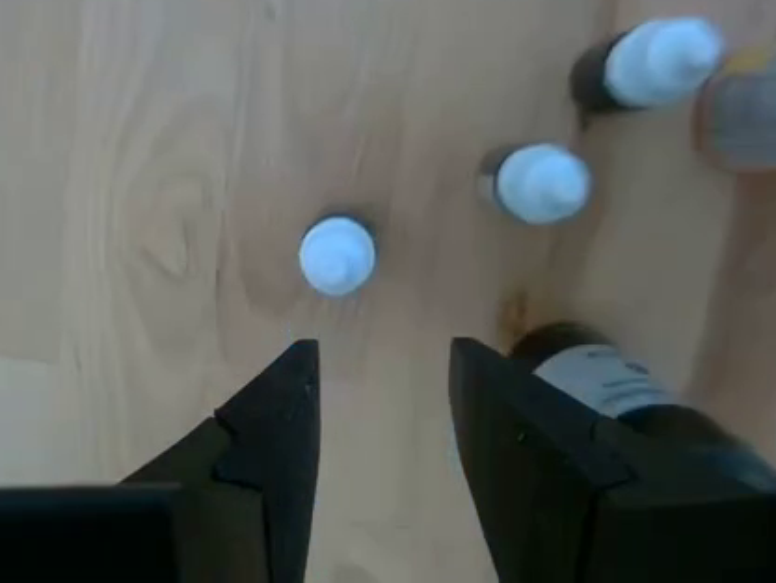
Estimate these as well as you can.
To come in line with the gripper, the small white-capped bottle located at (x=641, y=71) has to travel across the image to the left.
Since the pale bottle cap located at (x=339, y=256) won't move, the small white-capped bottle must go to the left in the image to meet it.
In image terms, the vertical direction the small white-capped bottle must move to reach the pale bottle cap located at (x=339, y=256) is down.
